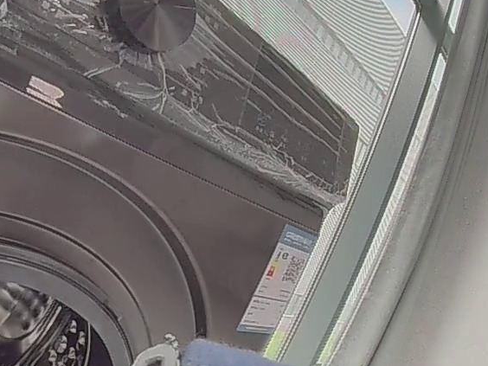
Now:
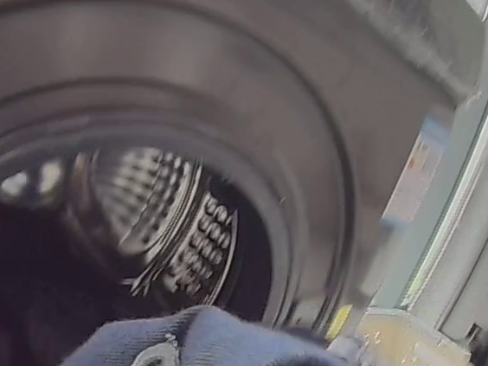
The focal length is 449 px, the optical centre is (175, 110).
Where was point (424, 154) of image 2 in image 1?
[285, 262]
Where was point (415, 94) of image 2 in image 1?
[269, 209]
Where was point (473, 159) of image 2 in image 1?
[380, 229]
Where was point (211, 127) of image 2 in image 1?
[38, 251]
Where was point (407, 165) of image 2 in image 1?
[267, 273]
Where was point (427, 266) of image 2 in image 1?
[337, 334]
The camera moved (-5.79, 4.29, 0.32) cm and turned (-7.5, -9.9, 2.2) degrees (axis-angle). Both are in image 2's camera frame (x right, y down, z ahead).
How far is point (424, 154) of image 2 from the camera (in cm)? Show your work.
In image 1: (285, 262)
Lens distortion: too large to triangulate
Depth ≈ 40.1 cm
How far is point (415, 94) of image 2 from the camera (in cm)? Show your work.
In image 1: (269, 209)
Lens distortion: too large to triangulate
Depth ≈ 36.5 cm
